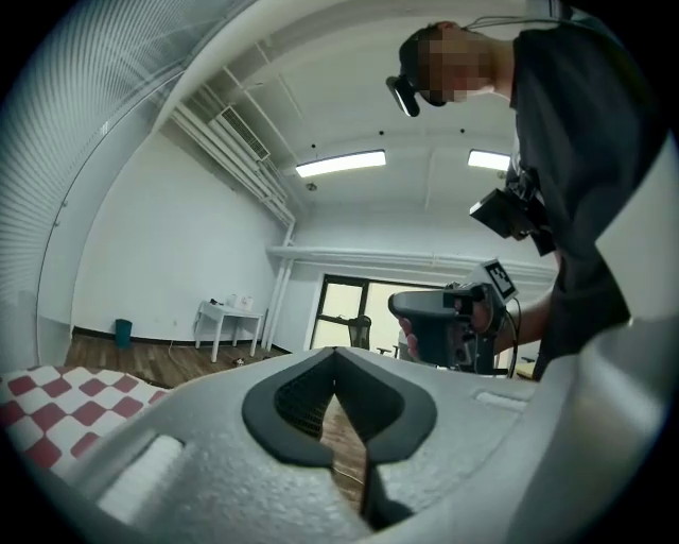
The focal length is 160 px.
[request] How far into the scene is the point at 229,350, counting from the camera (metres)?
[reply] 2.31
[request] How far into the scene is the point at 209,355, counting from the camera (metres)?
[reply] 1.85
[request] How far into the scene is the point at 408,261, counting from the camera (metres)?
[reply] 2.41
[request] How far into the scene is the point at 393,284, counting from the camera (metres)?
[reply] 2.99
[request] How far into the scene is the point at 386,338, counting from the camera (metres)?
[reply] 2.77
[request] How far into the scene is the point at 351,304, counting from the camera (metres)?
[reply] 3.19
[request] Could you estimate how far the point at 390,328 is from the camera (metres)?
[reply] 2.79
